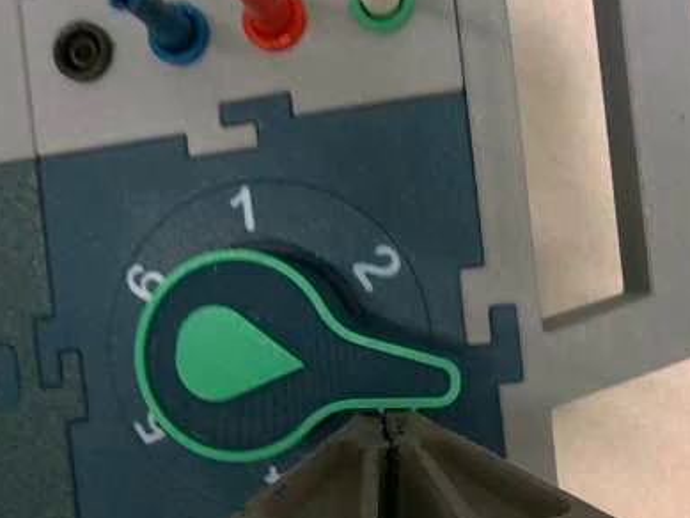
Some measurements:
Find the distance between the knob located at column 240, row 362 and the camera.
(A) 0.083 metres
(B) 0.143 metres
B
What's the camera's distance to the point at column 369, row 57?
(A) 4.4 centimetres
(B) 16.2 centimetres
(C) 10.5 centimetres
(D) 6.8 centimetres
B
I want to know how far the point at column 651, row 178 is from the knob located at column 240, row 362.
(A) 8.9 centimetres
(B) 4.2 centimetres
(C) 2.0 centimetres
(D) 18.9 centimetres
A
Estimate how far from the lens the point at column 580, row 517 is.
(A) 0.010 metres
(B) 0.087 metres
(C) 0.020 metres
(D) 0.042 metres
B
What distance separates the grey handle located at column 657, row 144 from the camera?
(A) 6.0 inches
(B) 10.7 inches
A
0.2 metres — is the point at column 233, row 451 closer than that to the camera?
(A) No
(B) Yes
B
